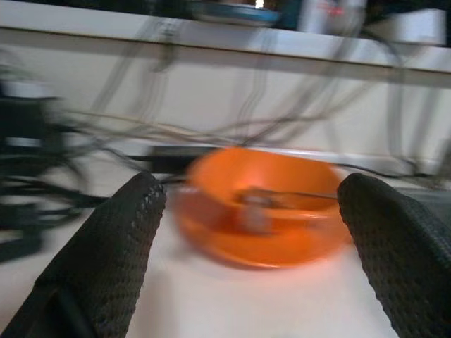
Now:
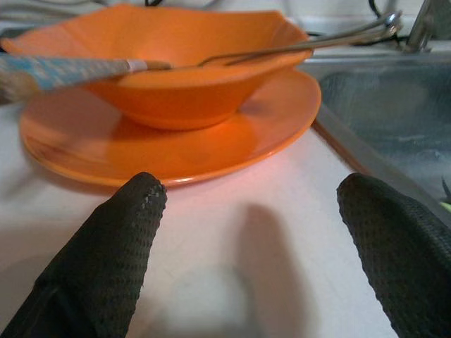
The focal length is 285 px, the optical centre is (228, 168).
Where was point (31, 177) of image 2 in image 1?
[190, 251]
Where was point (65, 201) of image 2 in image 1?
[211, 266]
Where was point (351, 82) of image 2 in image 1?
hidden
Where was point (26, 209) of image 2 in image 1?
[192, 268]
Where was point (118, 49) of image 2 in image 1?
[229, 174]
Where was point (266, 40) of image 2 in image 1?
[321, 181]
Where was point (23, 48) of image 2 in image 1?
[200, 183]
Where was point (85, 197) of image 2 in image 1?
[221, 266]
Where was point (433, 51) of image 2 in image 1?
out of view
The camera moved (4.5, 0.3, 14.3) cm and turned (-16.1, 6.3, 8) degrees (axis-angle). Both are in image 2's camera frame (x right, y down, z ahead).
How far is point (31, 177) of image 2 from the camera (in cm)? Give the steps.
Match in image 1: (190, 251)
Lens distortion: small
Corrected for the turn = (190, 251) rotated by (16.1, -6.3, -8) degrees = (166, 176)
Shift in x = 166 − 31 = 135 px
Pixels from centre = 166 − 228 = -62 px
Depth = (focal length × move right − pixels from centre × move ahead) / shift = (285 × 4.5 − (-62) × 14.3) / 135 = (1282.5 − (-886.6)) / 135 = 2169.1 / 135 = 16.1 cm
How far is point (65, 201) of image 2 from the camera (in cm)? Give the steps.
Match in image 1: (211, 266)
Lens distortion: small
Corrected for the turn = (211, 266) rotated by (16.1, -6.3, -8) degrees = (189, 186)
Shift in x = 189 − 65 = 124 px
Pixels from centre = 189 − 228 = -39 px
Depth = (focal length × move right − pixels from centre × move ahead) / shift = (285 × 4.5 − (-39) × 14.3) / 124 = (1282.5 − (-557.7)) / 124 = 1840.2 / 124 = 14.8 cm
